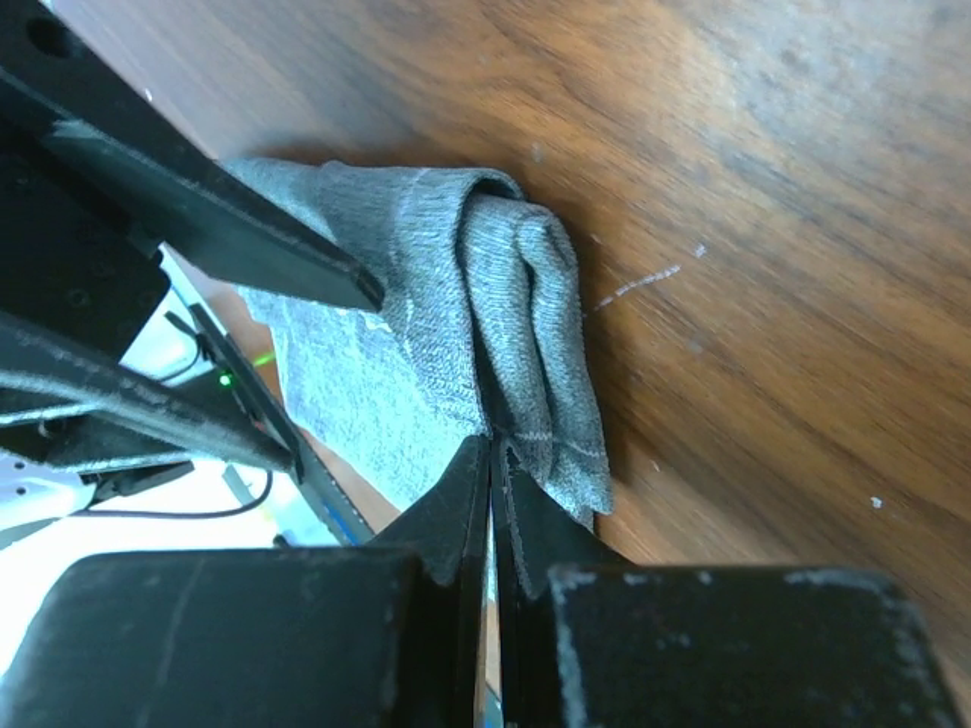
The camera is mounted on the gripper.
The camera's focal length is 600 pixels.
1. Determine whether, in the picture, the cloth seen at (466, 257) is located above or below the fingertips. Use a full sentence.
The cloth seen at (466, 257) appears above the fingertips in the picture.
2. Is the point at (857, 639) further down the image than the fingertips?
Yep.
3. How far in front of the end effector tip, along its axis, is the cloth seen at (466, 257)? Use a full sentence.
The gripper's remaining advance to be level with the cloth seen at (466, 257) is 0.7 in.
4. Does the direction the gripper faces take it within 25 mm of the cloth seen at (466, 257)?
Nope
